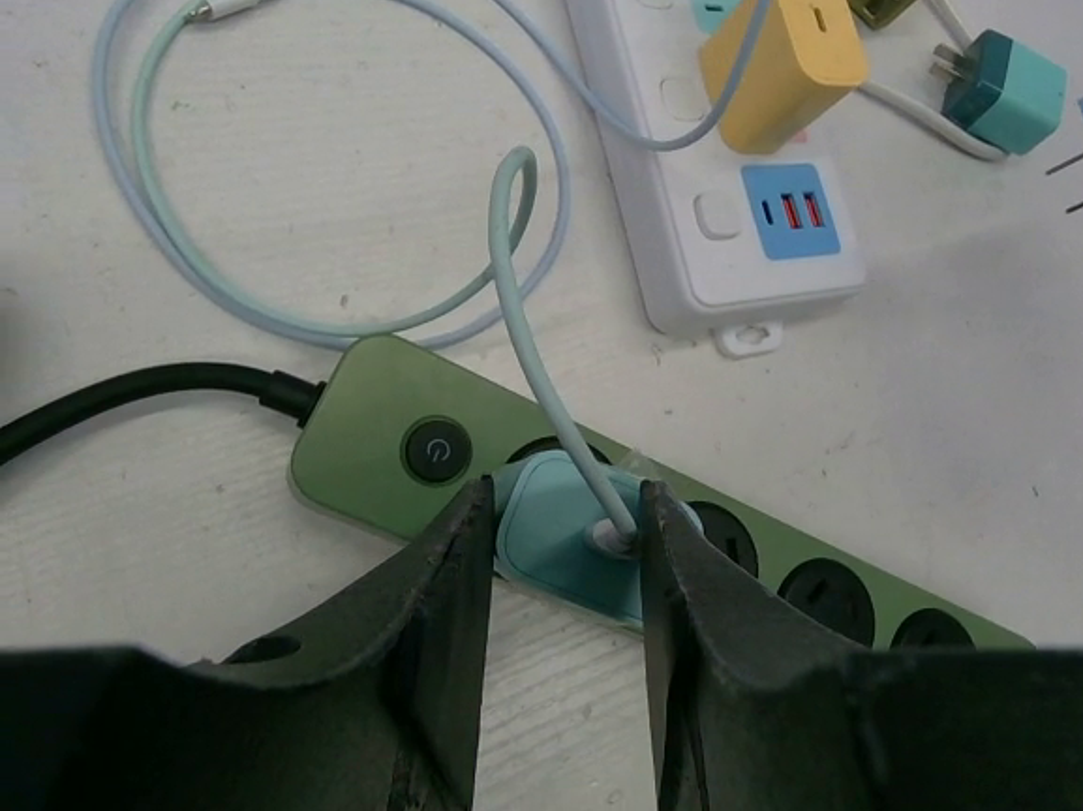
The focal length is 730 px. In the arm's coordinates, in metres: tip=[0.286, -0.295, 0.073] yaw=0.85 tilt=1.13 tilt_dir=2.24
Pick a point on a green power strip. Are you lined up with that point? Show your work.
Green power strip: pixel (376, 421)
Where the gripper would land if lowered vertically: (572, 495)
Gap right in the picture ≈ -0.036 m
Gap up in the picture ≈ 0.019 m
Picture right, in the arm's axes = (cos(yaw), sin(yaw)) = (cos(0.85), sin(0.85)) = (0.660, 0.751)
Picture up, in the arm's axes = (-sin(yaw), cos(yaw)) = (-0.751, 0.660)
Move = gap right × picture right + gap up × picture up = -0.036 × (0.660, 0.751) + 0.019 × (-0.751, 0.660) = (-0.038, -0.014) m
Target = tip + move = (0.286, -0.295) + (-0.038, -0.014) = (0.248, -0.309) m
Length of the move = √((-0.038)² + (-0.014)²) = 0.040 m
Lined up (within 0.02 m)? 0.040 ≥ 0.02, so no
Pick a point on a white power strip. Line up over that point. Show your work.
White power strip: pixel (751, 275)
Where the gripper would land if lowered vertically: (572, 495)
Gap right in the picture ≈ 0.073 m
Gap up in the picture ≈ 0.075 m
Picture right, in the arm's axes = (cos(yaw), sin(yaw)) = (cos(0.85), sin(0.85)) = (0.660, 0.751)
Picture up, in the arm's axes = (-sin(yaw), cos(yaw)) = (-0.751, 0.660)
Move = gap right × picture right + gap up × picture up = 0.073 × (0.660, 0.751) + 0.075 × (-0.751, 0.660) = (-0.008, 0.104) m
Target = tip + move = (0.286, -0.295) + (-0.008, 0.104) = (0.278, -0.191) m
Length of the move = √((-0.008)² + 0.104²) = 0.104 m
Already lined up (within 0.02 m)? 0.104 ≥ 0.02, so no
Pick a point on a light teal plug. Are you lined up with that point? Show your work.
Light teal plug: pixel (564, 550)
Where the gripper would land if lowered vertically: (572, 495)
Gap right in the picture ≈ -0.003 m
Gap up in the picture ≈ -0.012 m
Picture right, in the arm's axes = (cos(yaw), sin(yaw)) = (cos(0.85), sin(0.85)) = (0.660, 0.751)
Picture up, in the arm's axes = (-sin(yaw), cos(yaw)) = (-0.751, 0.660)
Move = gap right × picture right + gap up × picture up = -0.003 × (0.660, 0.751) + (-0.012) × (-0.751, 0.660) = (0.007, -0.010) m
Target = tip + move = (0.286, -0.295) + (0.007, -0.010) = (0.293, -0.305) m
Length of the move = √(0.007² + (-0.010)²) = 0.012 m
Lined up (within 0.02 m)? 0.012 < 0.02, so yes
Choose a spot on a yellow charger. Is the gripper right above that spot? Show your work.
Yellow charger: pixel (783, 53)
Where the gripper would land if lowered vertically: (572, 495)
Gap right in the picture ≈ 0.063 m
Gap up in the picture ≈ 0.127 m
Picture right, in the arm's axes = (cos(yaw), sin(yaw)) = (cos(0.85), sin(0.85)) = (0.660, 0.751)
Picture up, in the arm's axes = (-sin(yaw), cos(yaw)) = (-0.751, 0.660)
Move = gap right × picture right + gap up × picture up = 0.063 × (0.660, 0.751) + 0.127 × (-0.751, 0.660) = (-0.054, 0.131) m
Target = tip + move = (0.286, -0.295) + (-0.054, 0.131) = (0.232, -0.164) m
Length of the move = √((-0.054)² + 0.131²) = 0.142 m
Lined up (within 0.02 m)? 0.142 ≥ 0.02, so no
